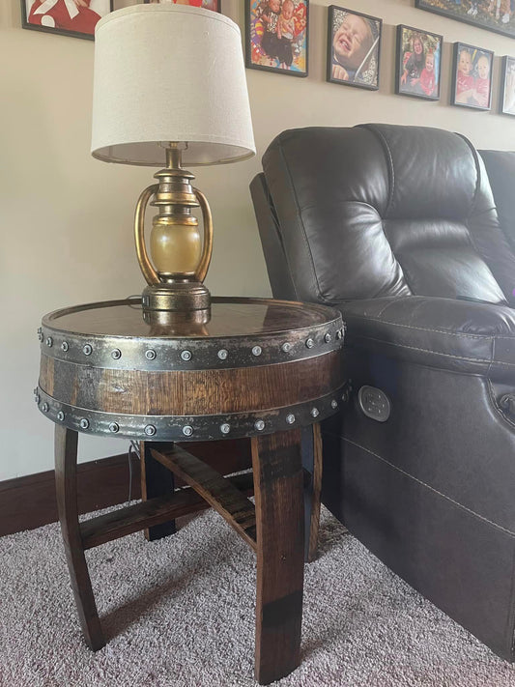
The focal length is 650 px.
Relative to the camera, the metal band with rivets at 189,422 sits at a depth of 1.09 m.
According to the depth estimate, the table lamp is 1.19 m from the camera.
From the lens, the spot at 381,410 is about 1.46 m away.
